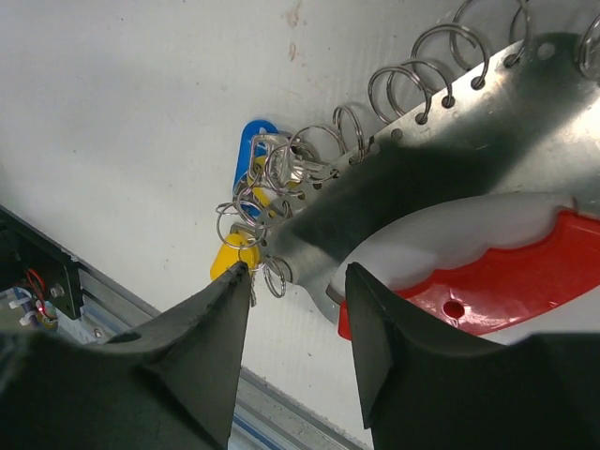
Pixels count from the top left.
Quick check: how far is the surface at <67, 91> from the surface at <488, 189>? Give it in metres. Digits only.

0.264

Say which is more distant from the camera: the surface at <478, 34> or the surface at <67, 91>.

surface at <67, 91>

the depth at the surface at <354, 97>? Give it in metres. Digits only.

0.143

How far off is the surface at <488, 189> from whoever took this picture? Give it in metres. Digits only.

0.128

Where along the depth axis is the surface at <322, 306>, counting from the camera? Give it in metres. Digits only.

0.186

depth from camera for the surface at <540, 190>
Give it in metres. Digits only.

0.120

